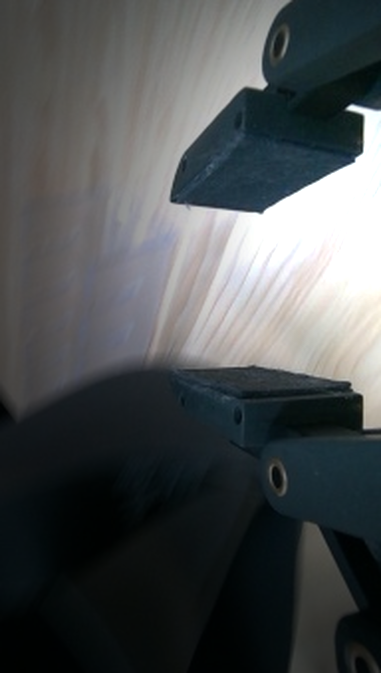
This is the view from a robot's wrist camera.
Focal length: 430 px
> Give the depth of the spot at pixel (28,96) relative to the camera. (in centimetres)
32.0
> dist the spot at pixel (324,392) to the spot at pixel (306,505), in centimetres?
2.2
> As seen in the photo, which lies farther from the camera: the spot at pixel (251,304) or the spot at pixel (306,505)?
spot at pixel (251,304)
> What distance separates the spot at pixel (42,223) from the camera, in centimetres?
27.0
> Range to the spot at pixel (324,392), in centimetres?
8.0
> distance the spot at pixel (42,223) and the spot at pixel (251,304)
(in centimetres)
14.0
